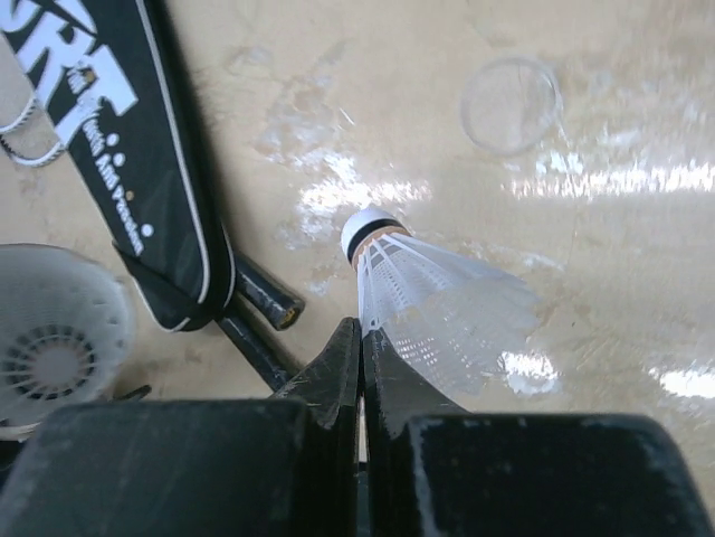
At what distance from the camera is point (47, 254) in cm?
16.1

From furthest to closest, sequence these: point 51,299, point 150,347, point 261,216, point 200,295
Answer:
point 150,347, point 261,216, point 200,295, point 51,299

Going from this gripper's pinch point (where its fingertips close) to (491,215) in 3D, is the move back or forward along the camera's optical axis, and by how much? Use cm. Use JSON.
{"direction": "forward", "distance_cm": 15.5}

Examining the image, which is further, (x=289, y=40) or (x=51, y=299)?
(x=289, y=40)

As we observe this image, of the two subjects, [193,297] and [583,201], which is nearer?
[583,201]

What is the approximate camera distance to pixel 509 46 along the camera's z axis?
0.965ft

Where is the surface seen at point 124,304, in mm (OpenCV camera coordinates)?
(-93, 11, 168)

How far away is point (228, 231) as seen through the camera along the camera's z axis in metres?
0.404

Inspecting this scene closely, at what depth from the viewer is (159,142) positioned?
388 millimetres

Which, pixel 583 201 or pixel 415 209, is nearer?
pixel 583 201

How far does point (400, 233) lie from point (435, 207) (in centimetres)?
15.9

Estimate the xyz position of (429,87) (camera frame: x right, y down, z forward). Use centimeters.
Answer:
(4.6, -13.6, 31.9)

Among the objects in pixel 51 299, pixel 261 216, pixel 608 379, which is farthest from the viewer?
pixel 261 216

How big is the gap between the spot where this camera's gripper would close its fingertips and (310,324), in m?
0.227

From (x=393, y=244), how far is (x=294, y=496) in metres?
0.129

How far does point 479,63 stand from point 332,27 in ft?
0.417

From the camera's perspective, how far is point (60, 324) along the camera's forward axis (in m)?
0.177

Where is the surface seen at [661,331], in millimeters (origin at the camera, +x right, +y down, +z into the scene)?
(179, 34, 264)

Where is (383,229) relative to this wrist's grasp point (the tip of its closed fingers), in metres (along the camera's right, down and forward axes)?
(0.008, -0.035, 0.022)

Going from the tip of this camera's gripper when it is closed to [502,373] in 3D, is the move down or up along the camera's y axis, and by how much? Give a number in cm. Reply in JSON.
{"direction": "down", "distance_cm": 5.0}

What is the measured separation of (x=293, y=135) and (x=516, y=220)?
19.6cm

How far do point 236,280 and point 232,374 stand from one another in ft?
0.315

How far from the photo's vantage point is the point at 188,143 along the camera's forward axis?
377 millimetres

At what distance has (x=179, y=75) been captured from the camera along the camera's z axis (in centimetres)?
40.0

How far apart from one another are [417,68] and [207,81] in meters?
0.207

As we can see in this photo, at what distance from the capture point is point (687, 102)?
254 millimetres

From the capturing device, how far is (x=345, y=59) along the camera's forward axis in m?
0.346
